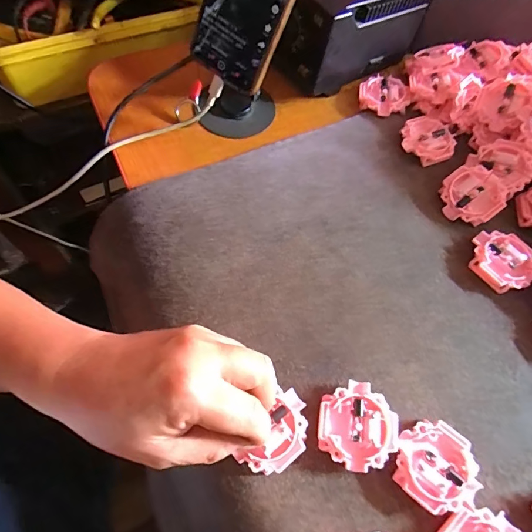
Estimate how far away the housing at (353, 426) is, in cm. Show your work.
Opposite edges: (354, 380), (354, 472)
True size ≈ 6.4 cm
Size in pixels = 472 − 380 = 92 px
Focal length ≈ 390 px
Depth = focal length × true size / size in pixels = 390 × 6.4 / 92 = 27.1 cm
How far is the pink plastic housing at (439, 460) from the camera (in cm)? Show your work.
Opposite edges: (438, 420), (437, 516)
True size ≈ 6.4 cm
Size in pixels = √((438 − 437)² + (516 − 420)²) = 96 px
Depth = focal length × true size / size in pixels = 390 × 6.4 / 96 = 26.0 cm
